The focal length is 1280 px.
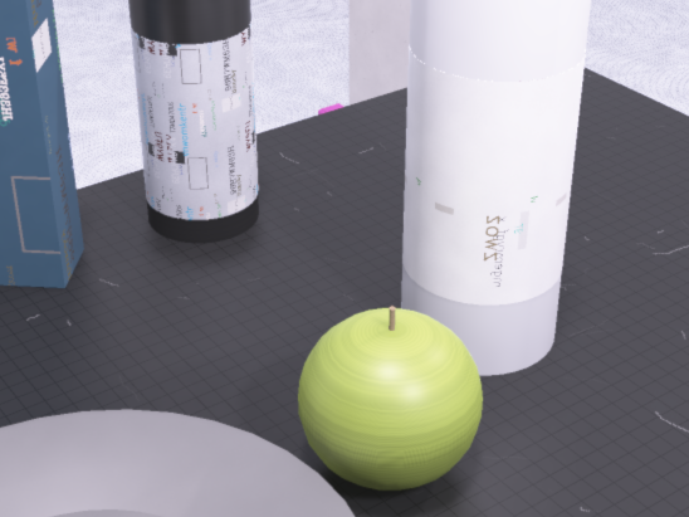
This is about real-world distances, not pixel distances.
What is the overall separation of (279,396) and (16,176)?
172 millimetres

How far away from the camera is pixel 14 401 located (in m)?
0.582

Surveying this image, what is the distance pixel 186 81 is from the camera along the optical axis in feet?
2.121

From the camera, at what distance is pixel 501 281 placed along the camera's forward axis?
0.571 m

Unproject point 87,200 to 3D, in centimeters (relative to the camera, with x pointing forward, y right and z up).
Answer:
(73.8, -14.8, 3.3)

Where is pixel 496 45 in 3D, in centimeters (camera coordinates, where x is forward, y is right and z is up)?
(51.0, 6.1, 8.5)

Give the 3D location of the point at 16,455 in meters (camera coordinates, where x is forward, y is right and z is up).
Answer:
(0.530, -0.135, -0.082)

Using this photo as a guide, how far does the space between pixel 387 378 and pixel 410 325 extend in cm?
3.0

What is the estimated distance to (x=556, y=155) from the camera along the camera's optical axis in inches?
21.54

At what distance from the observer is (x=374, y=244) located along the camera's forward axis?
69.7 centimetres

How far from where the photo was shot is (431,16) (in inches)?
20.46

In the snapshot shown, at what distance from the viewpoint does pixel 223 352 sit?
24.15 inches

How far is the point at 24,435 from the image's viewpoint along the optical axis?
0.537 m

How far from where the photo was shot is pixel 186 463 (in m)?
0.528
